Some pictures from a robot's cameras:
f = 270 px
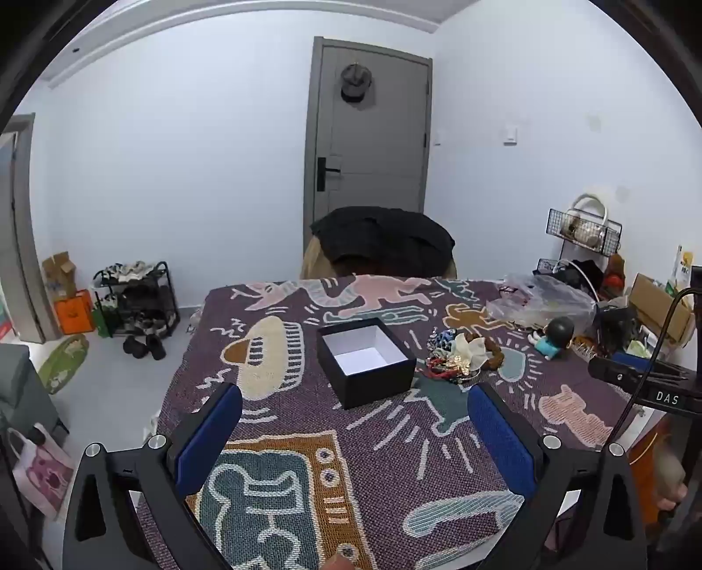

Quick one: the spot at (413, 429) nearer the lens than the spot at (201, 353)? Yes.
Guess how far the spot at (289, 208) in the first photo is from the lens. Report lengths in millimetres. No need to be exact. I'd say 1711 mm.
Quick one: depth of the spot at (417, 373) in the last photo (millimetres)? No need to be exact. Depth: 411 mm.
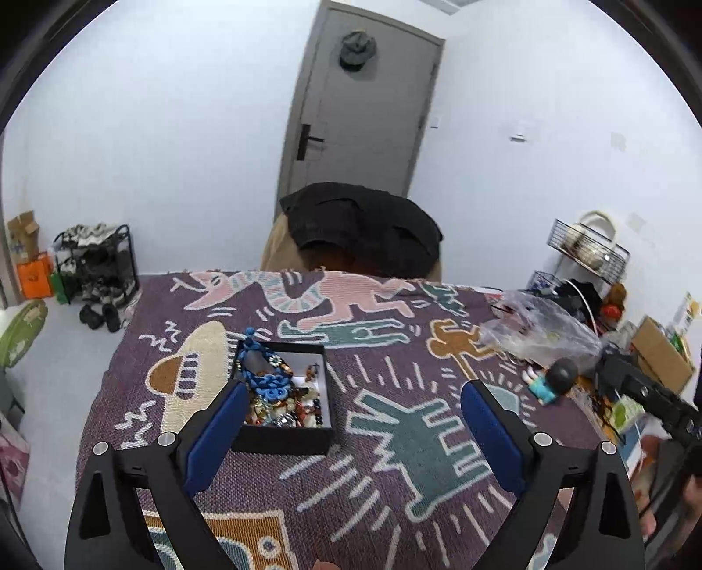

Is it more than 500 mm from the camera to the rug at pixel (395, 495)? No.
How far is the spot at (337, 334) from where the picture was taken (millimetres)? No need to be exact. It's 437 mm away.
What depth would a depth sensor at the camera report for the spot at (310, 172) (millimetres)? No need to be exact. I'd say 1532 mm.
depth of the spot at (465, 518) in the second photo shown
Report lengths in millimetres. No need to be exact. Looks like 205 mm.
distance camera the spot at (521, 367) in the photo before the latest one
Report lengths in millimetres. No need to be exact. 419 mm from the camera.
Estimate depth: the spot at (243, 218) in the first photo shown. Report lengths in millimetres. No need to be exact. The spot at (243, 218) in the first photo shown sits about 1655 mm away.
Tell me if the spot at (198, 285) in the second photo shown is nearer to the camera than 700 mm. Yes.
